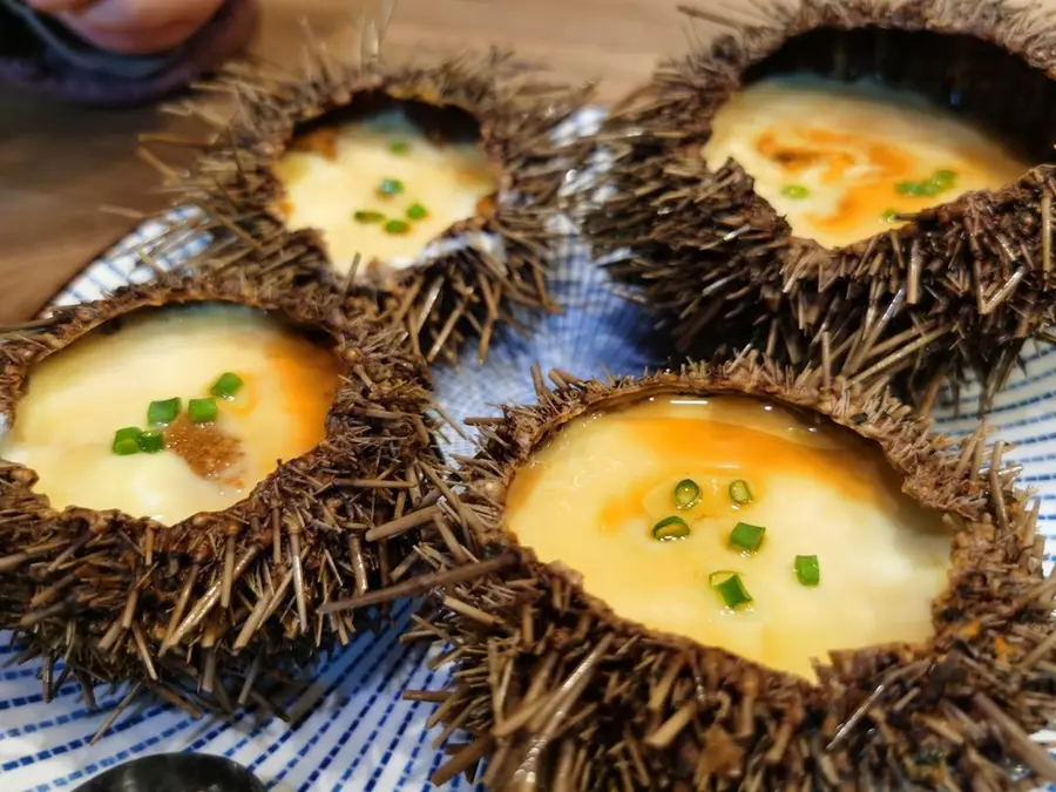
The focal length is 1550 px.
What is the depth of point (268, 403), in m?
0.252
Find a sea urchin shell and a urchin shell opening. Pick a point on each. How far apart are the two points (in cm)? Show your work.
Sea urchin shell: at (437, 96), depth ≈ 30.8 cm
Urchin shell opening: at (672, 457), depth ≈ 23.5 cm
Offset in the image plane ≈ 8.0 cm
Depth offset = 30.8 − 23.5 = 7.3 cm
Distance = √(offset in the image plane² + depth offset²) = √(8.0² + 7.3²) = 10.8 cm
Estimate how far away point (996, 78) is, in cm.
28.6
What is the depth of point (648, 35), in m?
0.382
